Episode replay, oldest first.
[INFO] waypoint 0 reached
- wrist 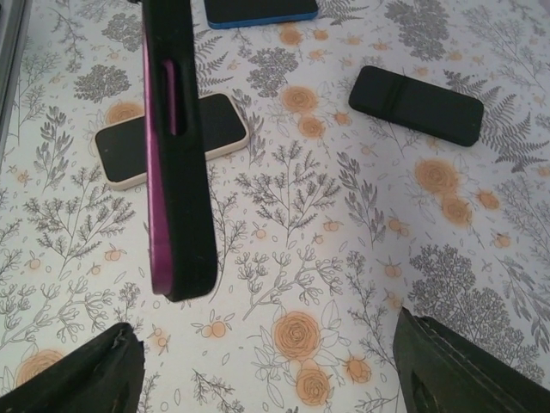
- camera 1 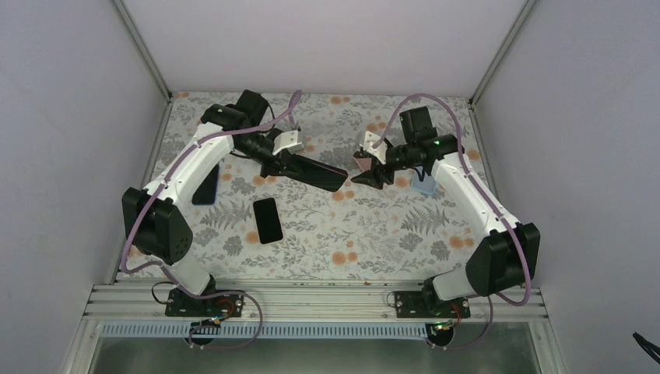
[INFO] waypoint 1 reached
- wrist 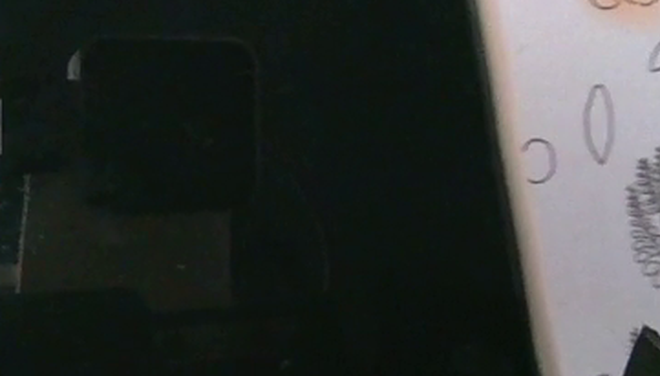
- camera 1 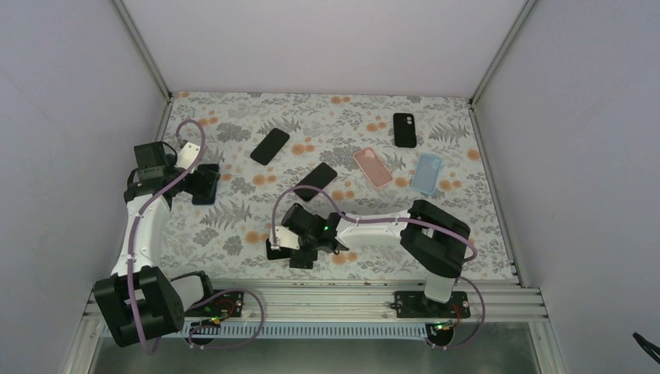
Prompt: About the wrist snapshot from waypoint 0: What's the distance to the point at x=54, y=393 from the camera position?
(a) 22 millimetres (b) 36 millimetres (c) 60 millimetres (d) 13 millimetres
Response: (c)

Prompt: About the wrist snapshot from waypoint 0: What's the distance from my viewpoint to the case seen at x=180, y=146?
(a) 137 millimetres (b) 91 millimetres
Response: (b)

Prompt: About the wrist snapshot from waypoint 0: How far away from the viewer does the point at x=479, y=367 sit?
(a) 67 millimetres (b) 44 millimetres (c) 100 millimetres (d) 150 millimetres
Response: (a)

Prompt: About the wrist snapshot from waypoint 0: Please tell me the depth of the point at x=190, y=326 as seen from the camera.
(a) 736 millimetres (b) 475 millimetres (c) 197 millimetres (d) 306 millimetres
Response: (d)

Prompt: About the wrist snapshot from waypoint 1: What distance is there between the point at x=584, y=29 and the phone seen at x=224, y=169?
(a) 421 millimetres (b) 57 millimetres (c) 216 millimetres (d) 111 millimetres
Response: (b)

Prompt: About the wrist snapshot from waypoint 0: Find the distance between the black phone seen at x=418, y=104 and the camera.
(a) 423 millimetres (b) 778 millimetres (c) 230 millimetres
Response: (a)

